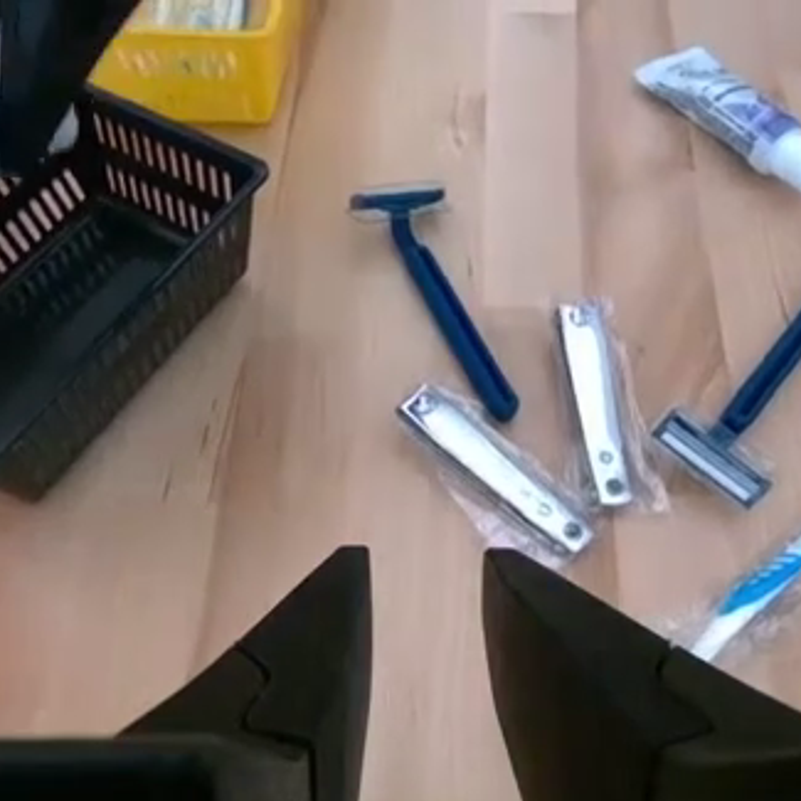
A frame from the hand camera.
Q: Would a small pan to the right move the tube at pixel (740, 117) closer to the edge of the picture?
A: no
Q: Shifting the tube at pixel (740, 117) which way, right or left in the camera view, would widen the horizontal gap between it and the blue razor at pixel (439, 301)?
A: right
